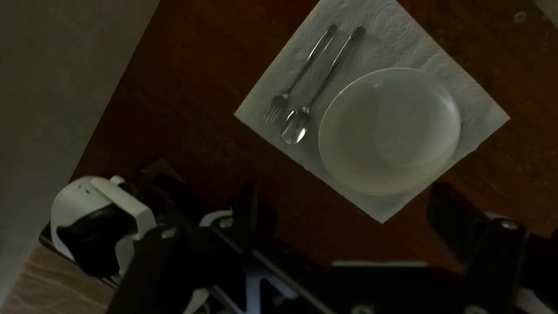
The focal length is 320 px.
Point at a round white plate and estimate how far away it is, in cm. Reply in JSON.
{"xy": [390, 125], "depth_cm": 51.7}
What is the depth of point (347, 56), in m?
0.48
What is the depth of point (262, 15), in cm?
45.8
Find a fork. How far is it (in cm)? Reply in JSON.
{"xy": [277, 105], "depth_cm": 51.6}
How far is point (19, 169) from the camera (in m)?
0.61
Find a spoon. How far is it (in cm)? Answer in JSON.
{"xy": [295, 127], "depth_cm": 53.5}
